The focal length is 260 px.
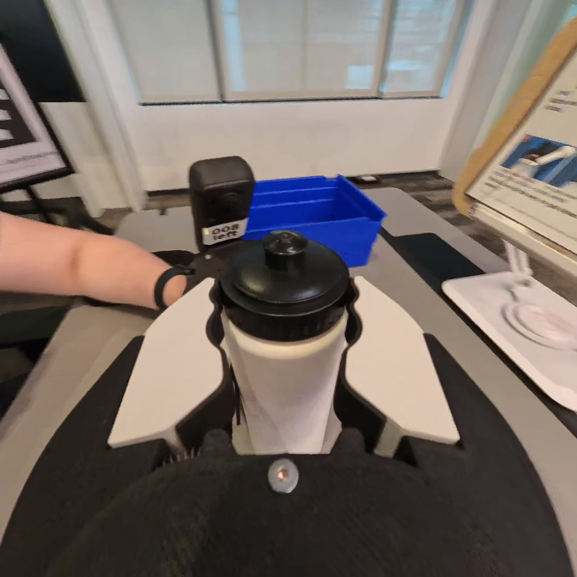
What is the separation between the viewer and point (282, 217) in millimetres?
590

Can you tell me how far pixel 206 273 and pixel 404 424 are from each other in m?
0.194

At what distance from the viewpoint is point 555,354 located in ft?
1.088

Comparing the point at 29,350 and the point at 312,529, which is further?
the point at 29,350

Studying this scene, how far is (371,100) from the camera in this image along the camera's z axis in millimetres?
2619

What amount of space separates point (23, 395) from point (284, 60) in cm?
297.2

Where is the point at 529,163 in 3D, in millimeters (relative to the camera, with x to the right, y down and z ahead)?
(274, -143, 303)

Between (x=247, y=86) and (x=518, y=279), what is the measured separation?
2782mm

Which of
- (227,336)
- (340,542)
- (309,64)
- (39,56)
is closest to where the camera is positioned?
(340,542)

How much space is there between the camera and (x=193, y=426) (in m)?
0.065

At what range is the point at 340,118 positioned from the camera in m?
2.655

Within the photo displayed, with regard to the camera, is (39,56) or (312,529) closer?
(312,529)

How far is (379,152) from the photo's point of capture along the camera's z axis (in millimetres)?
2941

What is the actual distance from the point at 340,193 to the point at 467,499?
57.6 cm

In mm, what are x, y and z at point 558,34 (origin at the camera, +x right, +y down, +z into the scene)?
(300, -283, 299)

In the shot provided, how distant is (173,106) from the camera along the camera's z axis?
2312mm

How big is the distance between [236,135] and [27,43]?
1.779 m

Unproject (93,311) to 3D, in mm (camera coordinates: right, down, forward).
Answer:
(-302, 35, 401)

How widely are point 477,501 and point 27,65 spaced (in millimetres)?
1586

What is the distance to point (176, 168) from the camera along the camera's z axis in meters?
2.599

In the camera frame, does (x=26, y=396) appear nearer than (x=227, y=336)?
No

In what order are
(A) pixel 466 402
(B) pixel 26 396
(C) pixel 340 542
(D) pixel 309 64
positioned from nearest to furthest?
(C) pixel 340 542
(A) pixel 466 402
(B) pixel 26 396
(D) pixel 309 64

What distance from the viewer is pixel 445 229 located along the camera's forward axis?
1.933 feet
